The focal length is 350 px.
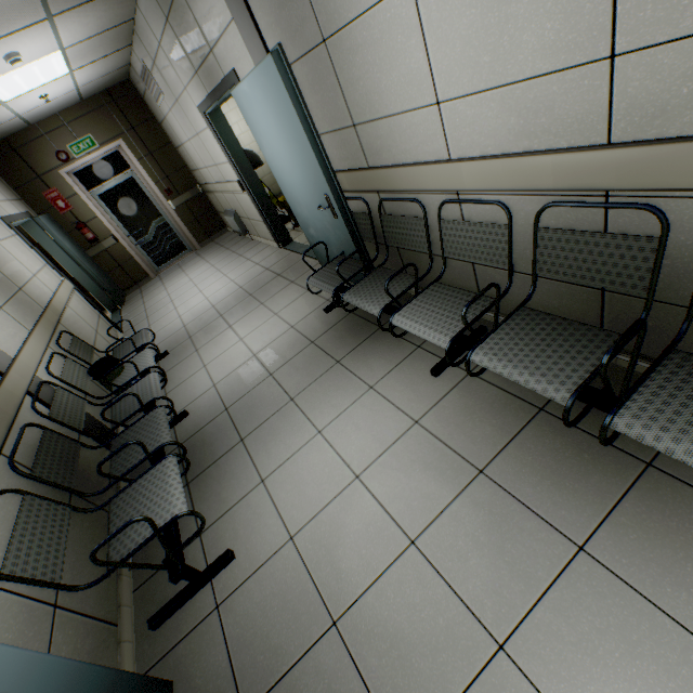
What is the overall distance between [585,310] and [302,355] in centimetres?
223

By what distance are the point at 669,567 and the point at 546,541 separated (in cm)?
40

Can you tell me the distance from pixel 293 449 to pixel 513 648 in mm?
1582

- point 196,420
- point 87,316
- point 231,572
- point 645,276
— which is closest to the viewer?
point 645,276

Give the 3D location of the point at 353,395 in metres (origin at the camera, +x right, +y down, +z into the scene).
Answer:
(0.05, 0.37, 2.61)

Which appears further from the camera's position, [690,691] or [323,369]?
[323,369]

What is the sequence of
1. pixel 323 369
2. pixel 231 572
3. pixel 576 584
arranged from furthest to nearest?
pixel 323 369 → pixel 231 572 → pixel 576 584

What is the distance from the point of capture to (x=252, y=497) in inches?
90.4

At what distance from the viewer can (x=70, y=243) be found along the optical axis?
22.5 feet

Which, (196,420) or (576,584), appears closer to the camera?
(576,584)

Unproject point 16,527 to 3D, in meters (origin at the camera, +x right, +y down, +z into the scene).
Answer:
(-1.60, 0.88, 1.68)

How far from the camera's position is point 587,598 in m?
1.31

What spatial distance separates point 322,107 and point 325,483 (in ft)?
8.78

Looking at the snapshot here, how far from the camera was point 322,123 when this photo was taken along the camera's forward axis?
107 inches

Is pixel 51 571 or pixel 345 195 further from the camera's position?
pixel 345 195

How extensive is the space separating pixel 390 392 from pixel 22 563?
2.11m

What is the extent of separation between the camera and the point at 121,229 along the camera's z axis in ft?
25.2

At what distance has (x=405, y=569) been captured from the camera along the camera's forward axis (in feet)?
5.34

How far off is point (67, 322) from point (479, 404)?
485cm

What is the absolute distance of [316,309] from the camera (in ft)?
12.6

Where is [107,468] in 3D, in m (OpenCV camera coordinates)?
(-1.98, 1.01, 2.87)

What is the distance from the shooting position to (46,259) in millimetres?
5184

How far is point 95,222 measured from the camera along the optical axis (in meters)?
7.29
